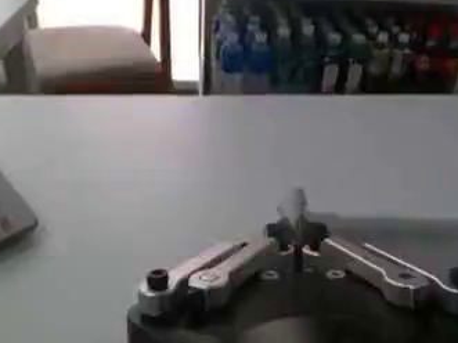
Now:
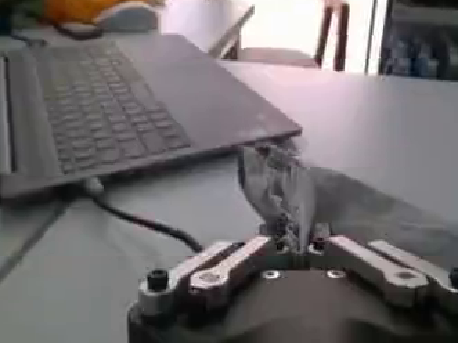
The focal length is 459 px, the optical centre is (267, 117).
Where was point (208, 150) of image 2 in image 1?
out of view
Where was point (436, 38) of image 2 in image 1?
[264, 7]
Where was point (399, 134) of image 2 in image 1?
[179, 195]
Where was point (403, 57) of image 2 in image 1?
[232, 31]
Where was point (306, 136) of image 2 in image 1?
[55, 221]
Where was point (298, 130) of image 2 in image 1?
[36, 223]
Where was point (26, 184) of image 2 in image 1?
out of view
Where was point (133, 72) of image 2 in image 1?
out of view
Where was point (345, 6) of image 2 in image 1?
out of view
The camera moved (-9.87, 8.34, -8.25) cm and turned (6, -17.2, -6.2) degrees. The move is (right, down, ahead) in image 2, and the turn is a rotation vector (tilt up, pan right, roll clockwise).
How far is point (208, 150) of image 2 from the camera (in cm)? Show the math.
In image 1: out of view, so can't triangulate
Depth ≈ 38.0 cm
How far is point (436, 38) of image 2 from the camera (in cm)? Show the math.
In image 1: (264, 7)
Lens distortion: small
Corrected for the turn = (264, 7) rotated by (-6, 17.2, 6.2) degrees = (414, 61)
Shift in y = 61 - 38 = 23 px
Pixels from centre = 61 - 117 = -56 px
Depth = (focal length · move down - pixels from centre · move ahead) / shift = (459 · 8.34 - (-56) · (-8.25)) / 23 = (3828.06 - 462) / 23 = 3366.06 / 23 = 146.4 cm
